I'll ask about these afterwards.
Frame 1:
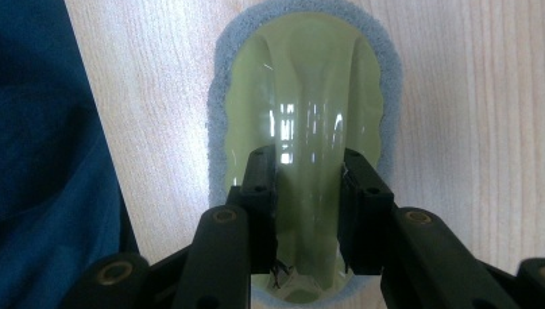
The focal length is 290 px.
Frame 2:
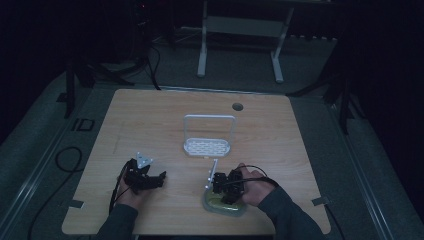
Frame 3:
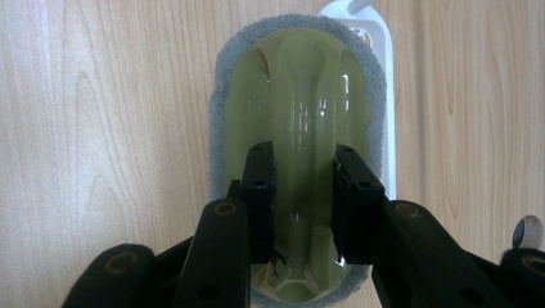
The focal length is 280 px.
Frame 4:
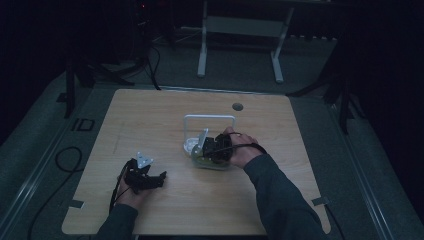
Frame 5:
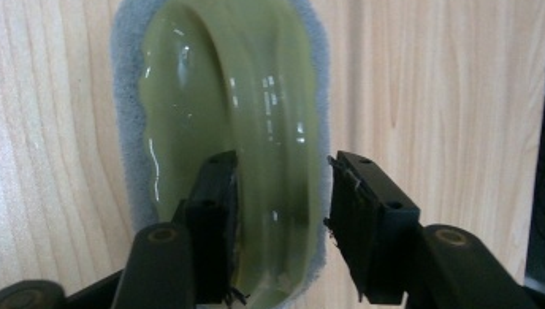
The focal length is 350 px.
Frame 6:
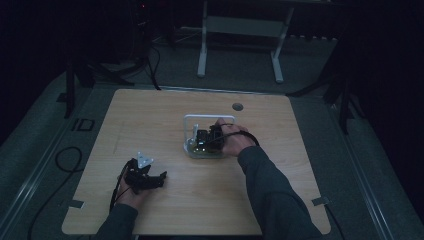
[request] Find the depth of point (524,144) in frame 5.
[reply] Approximately 31 cm.
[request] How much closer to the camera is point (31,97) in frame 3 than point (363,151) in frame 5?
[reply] 6 cm.
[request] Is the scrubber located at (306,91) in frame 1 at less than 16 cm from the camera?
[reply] Yes.
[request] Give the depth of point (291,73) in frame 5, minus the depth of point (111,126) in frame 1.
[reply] -6 cm.
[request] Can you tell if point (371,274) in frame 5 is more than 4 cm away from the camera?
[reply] Yes.
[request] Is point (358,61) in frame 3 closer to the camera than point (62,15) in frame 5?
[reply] Yes.
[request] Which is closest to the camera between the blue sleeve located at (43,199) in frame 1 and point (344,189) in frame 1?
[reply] Point (344,189) in frame 1.
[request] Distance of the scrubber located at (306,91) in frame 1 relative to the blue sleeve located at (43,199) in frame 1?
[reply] Approximately 19 cm.
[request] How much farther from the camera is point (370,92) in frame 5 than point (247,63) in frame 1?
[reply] 12 cm.
